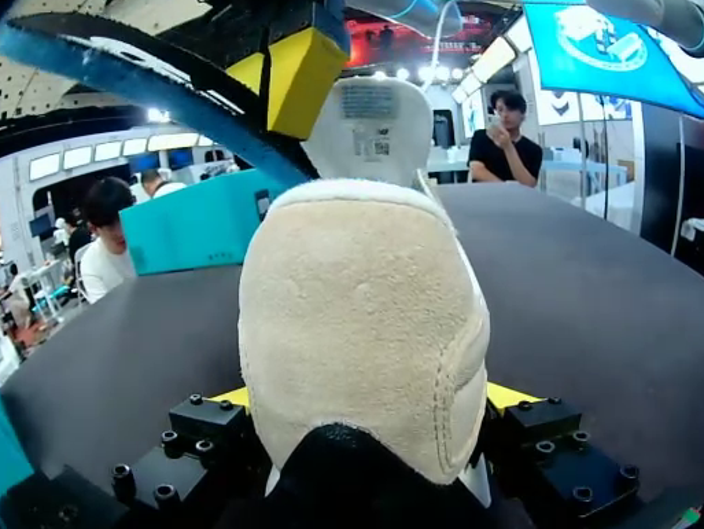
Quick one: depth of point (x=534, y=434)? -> Maybe 61mm.
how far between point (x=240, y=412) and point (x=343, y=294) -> Close to 57mm.
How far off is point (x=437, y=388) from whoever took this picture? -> Around 63mm.
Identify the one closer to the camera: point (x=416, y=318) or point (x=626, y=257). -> Point (x=416, y=318) is the nearer one.
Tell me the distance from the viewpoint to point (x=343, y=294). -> Its depth is about 68mm.
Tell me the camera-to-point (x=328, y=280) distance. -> Somewhere near 68mm.
